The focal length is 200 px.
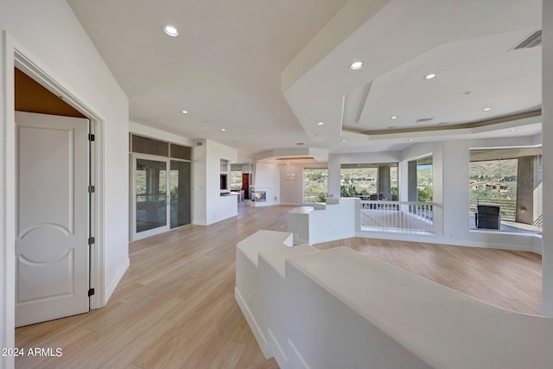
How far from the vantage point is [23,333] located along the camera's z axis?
193cm

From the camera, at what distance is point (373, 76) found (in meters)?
2.10

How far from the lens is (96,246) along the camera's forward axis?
2.31 m

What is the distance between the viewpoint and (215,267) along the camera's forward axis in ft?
11.4

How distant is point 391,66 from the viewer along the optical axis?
1.92 metres

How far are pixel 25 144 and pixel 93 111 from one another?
2.30 ft

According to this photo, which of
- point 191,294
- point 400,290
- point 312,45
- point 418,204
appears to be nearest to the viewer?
point 400,290

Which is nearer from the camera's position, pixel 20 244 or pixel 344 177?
pixel 20 244

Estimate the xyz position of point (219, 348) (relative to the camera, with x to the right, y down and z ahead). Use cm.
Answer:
(-50, 144, 179)

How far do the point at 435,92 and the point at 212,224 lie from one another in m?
6.61

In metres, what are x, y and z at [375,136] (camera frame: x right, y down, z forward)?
(2.66, -1.28, 5.48)

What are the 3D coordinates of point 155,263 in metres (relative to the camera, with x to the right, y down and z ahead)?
(-2.15, 1.40, 3.64)

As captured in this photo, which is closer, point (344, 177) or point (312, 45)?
point (312, 45)

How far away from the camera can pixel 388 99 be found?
336cm

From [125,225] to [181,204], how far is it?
345 centimetres

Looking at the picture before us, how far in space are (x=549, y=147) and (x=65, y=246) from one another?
157 inches

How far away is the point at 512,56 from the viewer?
219 cm

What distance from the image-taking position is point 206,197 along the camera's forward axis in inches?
269

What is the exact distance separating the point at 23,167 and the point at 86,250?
3.33 ft

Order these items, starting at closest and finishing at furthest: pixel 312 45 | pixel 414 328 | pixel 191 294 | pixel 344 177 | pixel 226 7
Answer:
pixel 414 328 < pixel 226 7 < pixel 312 45 < pixel 191 294 < pixel 344 177

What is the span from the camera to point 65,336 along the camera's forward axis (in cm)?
190

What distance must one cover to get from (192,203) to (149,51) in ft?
17.8

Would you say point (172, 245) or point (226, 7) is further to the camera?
point (172, 245)
